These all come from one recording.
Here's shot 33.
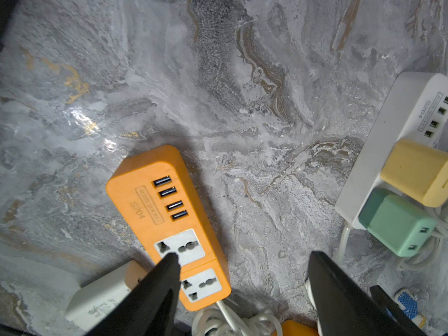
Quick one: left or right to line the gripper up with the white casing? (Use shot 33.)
Left
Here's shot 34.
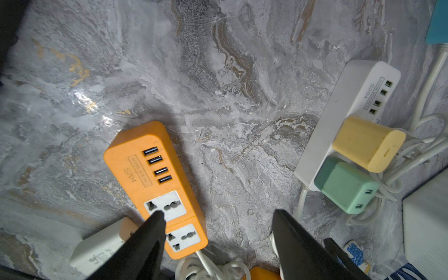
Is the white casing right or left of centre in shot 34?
Left
